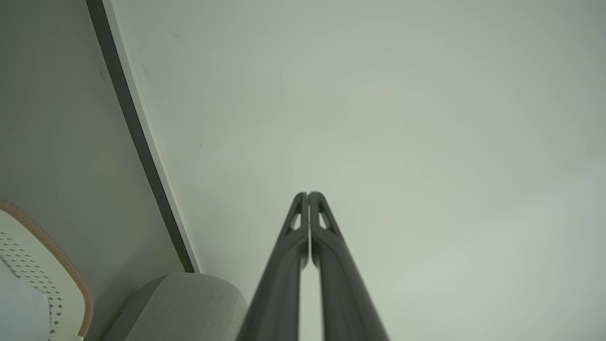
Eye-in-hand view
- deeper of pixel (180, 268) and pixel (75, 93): pixel (180, 268)
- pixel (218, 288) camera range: 65.7 cm
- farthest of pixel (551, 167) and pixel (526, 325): pixel (526, 325)
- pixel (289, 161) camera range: 69.4 cm
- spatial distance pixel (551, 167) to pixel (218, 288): 104.1 cm
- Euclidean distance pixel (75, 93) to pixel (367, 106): 68.6 cm
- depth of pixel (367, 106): 60.6 cm
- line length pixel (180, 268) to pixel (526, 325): 167.4 cm
